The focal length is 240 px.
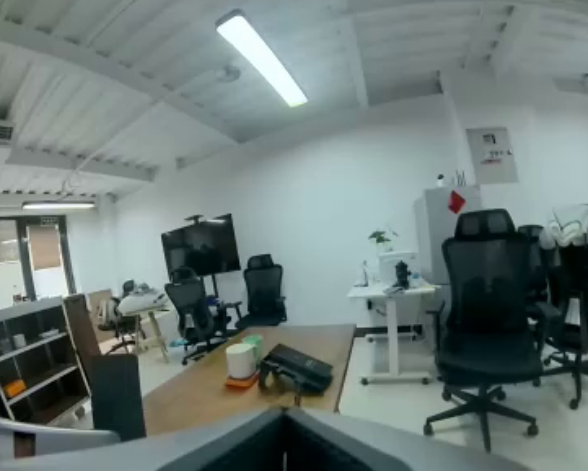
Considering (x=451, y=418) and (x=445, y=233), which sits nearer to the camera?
(x=451, y=418)

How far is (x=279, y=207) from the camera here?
283.5 centimetres

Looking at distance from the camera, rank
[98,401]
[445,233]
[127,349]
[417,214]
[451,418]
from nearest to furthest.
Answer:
1. [98,401]
2. [451,418]
3. [445,233]
4. [417,214]
5. [127,349]

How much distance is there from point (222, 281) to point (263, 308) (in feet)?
2.318

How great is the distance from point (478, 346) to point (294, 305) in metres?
1.984

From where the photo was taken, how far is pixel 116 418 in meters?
0.144

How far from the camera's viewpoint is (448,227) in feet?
6.014

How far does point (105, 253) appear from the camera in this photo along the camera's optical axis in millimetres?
3827

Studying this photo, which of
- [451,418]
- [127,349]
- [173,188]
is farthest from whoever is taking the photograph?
[173,188]

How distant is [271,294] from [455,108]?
2.707m

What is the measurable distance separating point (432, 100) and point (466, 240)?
6.203 feet

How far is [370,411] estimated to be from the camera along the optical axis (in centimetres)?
125.6

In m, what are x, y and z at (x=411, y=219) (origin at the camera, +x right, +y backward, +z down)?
(1.162, -2.370, -0.190)

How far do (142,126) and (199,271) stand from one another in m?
1.783

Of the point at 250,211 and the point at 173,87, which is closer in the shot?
the point at 173,87

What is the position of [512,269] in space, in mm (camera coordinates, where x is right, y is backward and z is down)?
(1188, -1091, 127)

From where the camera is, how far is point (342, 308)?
253.2cm

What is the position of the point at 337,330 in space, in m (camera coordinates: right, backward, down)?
(0.195, -1.001, 0.404)

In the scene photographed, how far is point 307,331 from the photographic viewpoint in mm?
1033

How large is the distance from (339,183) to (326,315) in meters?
1.430

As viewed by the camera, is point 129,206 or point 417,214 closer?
point 417,214

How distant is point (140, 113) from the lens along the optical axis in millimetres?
2217

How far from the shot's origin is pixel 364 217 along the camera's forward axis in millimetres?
2521
